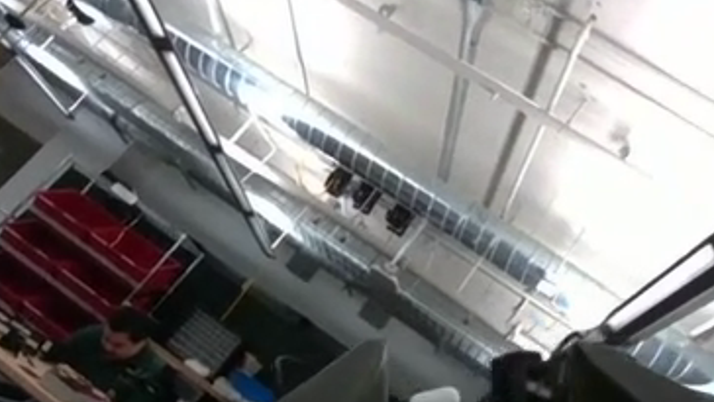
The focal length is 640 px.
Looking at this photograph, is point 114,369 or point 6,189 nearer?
point 114,369

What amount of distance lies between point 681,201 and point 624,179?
0.31m

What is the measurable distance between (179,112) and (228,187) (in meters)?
0.68

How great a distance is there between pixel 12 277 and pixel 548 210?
3.80m

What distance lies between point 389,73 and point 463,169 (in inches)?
31.22

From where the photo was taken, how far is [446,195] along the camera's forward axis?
13.749ft

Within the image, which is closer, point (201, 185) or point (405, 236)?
point (405, 236)

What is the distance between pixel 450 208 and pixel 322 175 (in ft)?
4.22

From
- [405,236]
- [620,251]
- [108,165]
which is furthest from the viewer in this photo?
[108,165]

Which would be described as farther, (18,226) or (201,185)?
(201,185)

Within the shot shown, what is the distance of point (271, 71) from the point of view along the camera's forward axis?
470.4cm

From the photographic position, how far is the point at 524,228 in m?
4.18

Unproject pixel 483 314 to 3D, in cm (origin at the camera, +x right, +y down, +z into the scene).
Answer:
(101.4, 90.6, 493.2)

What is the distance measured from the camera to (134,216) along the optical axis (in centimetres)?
532.8

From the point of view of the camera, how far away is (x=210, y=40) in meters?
4.56

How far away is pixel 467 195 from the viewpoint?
4342 millimetres

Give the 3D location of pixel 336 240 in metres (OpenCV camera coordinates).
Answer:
(-0.151, 0.329, 5.258)

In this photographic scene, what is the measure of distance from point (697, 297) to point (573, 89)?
1217 mm

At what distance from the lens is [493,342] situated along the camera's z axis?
5.04 meters

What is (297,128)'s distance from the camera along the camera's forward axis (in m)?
4.53

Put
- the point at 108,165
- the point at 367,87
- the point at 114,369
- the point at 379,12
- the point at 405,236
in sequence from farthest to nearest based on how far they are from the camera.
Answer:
the point at 108,165
the point at 405,236
the point at 367,87
the point at 379,12
the point at 114,369

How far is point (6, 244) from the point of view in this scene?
4944 mm

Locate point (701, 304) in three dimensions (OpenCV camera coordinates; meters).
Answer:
(1.318, 0.393, 2.265)
